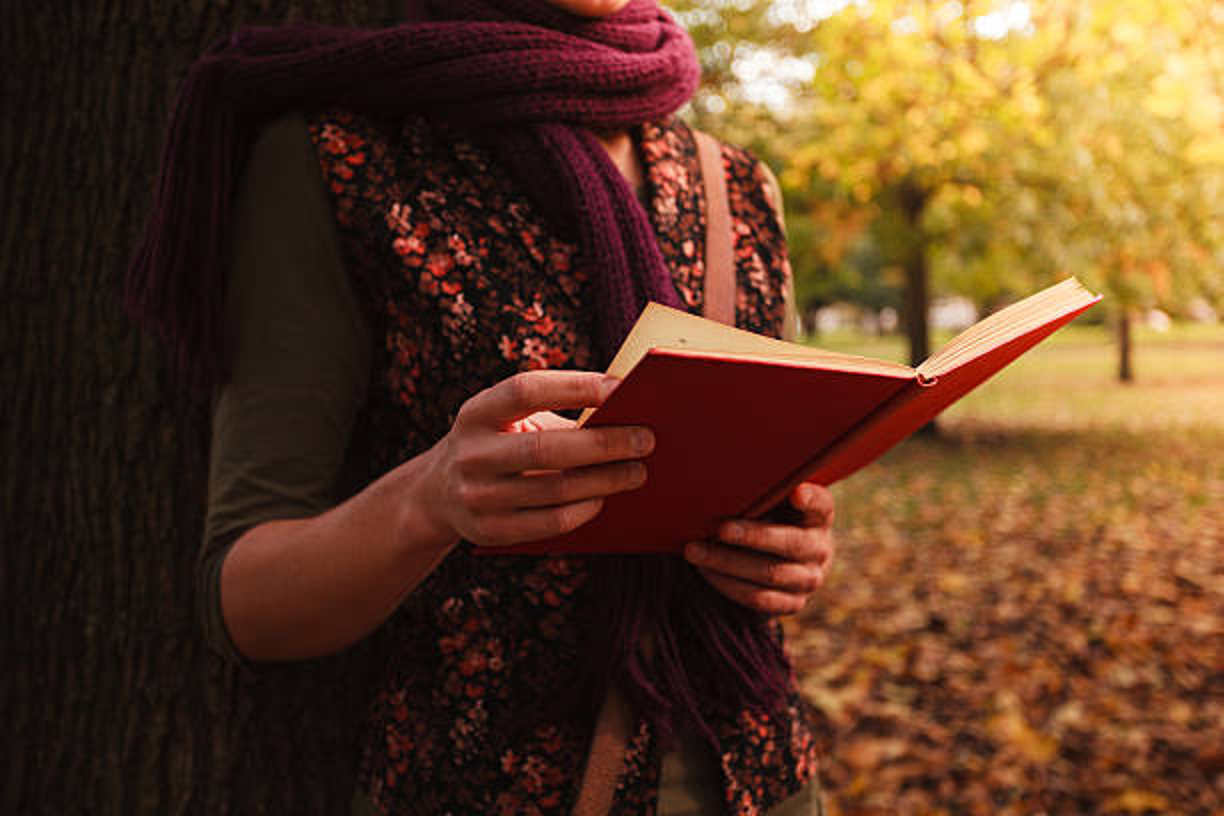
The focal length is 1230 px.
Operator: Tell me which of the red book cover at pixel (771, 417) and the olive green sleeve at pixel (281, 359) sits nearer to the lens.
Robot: The red book cover
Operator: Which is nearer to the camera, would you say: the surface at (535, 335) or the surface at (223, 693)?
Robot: The surface at (535, 335)
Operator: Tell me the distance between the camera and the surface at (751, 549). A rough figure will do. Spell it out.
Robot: Eighty-three centimetres
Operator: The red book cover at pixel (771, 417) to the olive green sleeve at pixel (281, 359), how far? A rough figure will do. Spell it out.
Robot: Thirty-five centimetres
